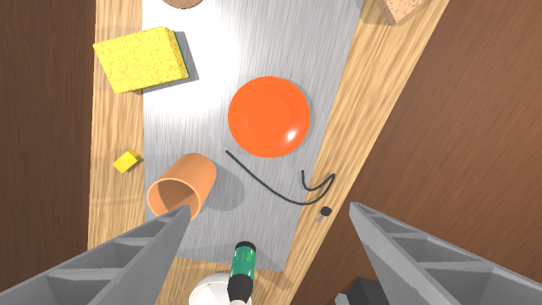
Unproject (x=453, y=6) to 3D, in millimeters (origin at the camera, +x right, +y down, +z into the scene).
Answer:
(781, -625, 904)

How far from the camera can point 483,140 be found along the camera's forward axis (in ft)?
3.665

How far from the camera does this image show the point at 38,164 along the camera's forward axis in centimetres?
115.0

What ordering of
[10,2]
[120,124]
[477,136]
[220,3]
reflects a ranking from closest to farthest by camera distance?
[220,3], [120,124], [10,2], [477,136]

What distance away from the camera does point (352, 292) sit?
1.457m

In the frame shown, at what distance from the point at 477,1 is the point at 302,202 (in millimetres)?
1193

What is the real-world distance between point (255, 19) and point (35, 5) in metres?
1.198

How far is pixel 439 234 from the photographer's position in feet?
4.380

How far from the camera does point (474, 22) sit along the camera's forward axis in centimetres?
92.6

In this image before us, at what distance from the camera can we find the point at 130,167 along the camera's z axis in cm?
41.3

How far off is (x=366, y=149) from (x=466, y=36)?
1.015 meters

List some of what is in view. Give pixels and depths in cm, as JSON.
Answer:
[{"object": "mug", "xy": [179, 192], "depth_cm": 39.8}, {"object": "plate", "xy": [268, 117], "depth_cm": 37.5}, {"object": "bottle", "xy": [241, 274], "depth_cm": 40.0}, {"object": "sponge", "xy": [142, 59], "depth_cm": 30.9}, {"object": "bowl", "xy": [212, 291], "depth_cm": 52.5}, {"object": "block", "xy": [126, 161], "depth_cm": 39.5}]

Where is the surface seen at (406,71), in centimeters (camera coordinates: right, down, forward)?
(22.8, -13.6, 35.6)

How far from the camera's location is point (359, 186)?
1.211 metres

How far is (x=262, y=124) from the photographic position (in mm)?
380

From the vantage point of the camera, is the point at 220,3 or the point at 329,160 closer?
the point at 220,3

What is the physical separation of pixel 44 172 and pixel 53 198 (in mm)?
169

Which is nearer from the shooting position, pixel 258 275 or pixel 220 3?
pixel 220 3
